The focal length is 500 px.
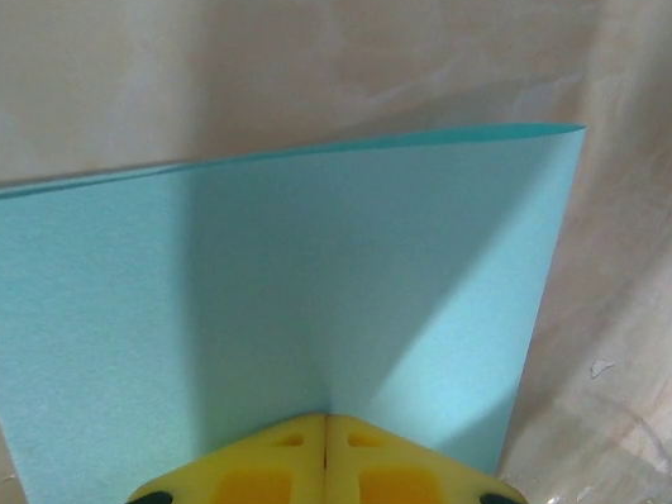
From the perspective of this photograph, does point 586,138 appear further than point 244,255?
Yes

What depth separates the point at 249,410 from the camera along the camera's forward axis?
81 millimetres

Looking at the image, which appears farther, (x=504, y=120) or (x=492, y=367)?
(x=492, y=367)

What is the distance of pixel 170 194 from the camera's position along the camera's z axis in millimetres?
61

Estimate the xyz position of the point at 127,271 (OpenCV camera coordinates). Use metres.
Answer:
(-0.026, 0.002, 0.061)

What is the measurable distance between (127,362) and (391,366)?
0.167ft

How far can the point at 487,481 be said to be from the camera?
0.222 ft

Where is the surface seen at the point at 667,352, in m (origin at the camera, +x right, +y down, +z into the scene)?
(0.131, 0.040, 0.199)

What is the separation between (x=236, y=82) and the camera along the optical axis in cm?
6.2

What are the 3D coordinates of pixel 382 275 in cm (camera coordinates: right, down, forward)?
(0.8, 0.4, 8.7)

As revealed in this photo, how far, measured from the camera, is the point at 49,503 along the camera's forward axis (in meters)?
0.066

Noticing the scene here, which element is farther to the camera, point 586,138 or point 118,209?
point 586,138

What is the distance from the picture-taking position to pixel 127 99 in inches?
2.16

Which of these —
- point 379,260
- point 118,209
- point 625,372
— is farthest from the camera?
point 625,372

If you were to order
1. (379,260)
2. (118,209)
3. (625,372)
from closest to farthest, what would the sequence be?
(118,209), (379,260), (625,372)

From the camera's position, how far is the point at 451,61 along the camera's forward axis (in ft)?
0.265

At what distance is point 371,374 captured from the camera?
0.311 ft

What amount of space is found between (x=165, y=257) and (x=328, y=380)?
4.0cm

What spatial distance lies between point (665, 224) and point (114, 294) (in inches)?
6.21

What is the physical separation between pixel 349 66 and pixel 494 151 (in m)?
0.034

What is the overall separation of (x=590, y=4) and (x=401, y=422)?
91mm

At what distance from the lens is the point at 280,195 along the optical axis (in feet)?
0.228

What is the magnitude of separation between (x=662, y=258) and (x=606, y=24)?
3.61 inches
